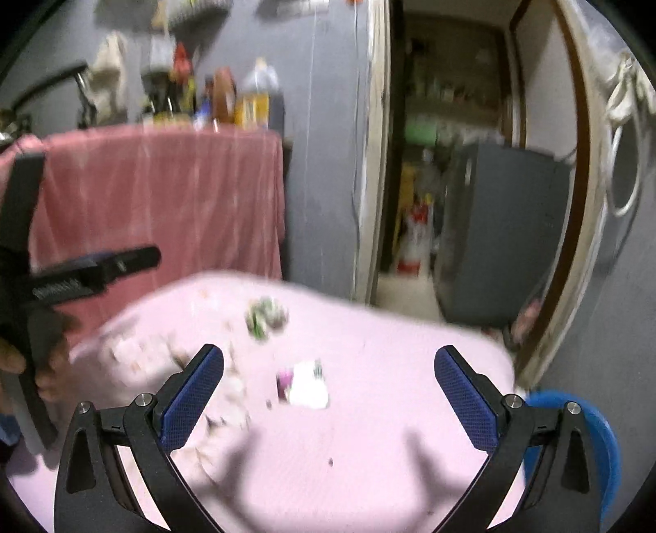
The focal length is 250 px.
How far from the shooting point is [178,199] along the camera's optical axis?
33.9cm

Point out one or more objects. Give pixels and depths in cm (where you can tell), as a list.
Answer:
- white-and-purple wrapper (306,383): 20.0 cm
- green wrapper (265,317): 25.7 cm
- blue basin (599,443)

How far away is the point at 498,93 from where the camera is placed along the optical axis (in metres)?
1.17

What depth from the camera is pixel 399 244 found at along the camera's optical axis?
1561 millimetres

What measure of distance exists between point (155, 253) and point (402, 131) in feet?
5.05

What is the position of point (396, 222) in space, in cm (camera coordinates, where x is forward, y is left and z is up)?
(149.7, -43.7, 31.5)

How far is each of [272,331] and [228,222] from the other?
286mm

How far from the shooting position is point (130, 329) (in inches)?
9.00

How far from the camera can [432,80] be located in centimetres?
133.6

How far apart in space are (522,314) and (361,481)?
1178 millimetres

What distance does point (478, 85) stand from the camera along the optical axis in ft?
3.97

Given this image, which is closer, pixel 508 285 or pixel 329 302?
pixel 329 302

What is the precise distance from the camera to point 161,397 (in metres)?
0.06

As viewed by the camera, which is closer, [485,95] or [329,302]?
[329,302]

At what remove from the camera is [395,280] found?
1.54m

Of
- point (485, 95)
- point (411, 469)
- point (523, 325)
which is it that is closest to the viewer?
point (411, 469)

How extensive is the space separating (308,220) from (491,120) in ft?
5.60

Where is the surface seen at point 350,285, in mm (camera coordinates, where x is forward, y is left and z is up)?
(757, -74, -35)
